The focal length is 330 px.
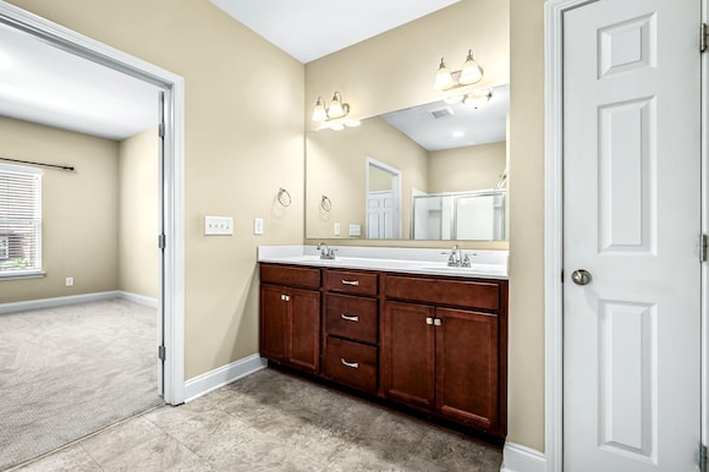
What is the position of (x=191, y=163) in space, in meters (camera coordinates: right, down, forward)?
(-1.05, -0.47, 2.15)

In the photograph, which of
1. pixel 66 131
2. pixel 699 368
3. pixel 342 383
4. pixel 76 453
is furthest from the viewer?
pixel 66 131

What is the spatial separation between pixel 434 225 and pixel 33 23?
7.78 feet

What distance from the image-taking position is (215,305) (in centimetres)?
229

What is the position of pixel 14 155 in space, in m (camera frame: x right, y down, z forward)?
(-4.49, -1.05, 4.37)

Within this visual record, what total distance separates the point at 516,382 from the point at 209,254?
194 cm

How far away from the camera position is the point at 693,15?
121 cm

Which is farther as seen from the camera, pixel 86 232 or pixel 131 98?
pixel 86 232

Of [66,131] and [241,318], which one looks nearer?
[241,318]

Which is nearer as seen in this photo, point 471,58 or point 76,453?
point 76,453

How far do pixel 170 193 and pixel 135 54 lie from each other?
784 mm

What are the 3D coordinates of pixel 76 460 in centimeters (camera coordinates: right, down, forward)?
(-130, 105, 152)

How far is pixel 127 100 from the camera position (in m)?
3.91

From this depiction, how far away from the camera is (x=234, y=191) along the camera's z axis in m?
2.43

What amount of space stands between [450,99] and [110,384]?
10.1ft

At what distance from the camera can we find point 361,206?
2.75 meters

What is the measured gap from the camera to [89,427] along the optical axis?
178cm

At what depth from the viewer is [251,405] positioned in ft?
6.76

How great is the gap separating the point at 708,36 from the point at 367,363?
6.68ft

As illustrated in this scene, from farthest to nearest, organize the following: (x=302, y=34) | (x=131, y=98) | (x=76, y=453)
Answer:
(x=131, y=98)
(x=302, y=34)
(x=76, y=453)

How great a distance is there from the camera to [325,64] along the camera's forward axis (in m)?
2.95

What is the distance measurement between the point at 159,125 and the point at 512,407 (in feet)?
8.29

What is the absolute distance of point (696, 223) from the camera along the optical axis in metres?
1.19
